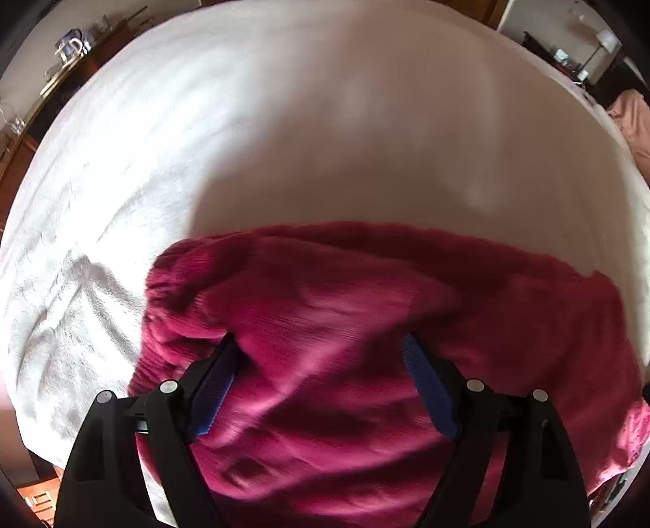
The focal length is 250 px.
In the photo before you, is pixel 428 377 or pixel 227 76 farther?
pixel 227 76

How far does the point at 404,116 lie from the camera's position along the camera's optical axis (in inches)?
7.47

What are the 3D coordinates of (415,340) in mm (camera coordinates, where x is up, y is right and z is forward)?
(-31, 41, 102)

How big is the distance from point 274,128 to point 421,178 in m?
0.13

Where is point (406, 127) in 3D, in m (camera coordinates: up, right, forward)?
(0.126, 0.074, 0.188)

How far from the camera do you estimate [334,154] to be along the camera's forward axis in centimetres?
18.9

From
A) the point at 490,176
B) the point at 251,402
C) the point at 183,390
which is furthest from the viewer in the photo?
the point at 490,176

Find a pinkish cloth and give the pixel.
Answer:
[634,117]

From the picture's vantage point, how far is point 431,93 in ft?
0.63

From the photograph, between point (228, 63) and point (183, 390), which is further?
point (228, 63)

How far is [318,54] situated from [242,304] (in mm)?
259

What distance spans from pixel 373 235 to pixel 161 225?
7.31 inches

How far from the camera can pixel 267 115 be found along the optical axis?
0.19 meters

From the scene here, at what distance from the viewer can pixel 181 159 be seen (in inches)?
7.51

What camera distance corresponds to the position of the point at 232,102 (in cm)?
18.8

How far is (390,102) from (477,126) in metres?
0.09

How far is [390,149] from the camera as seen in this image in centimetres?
18.7

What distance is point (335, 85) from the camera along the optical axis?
0.19m
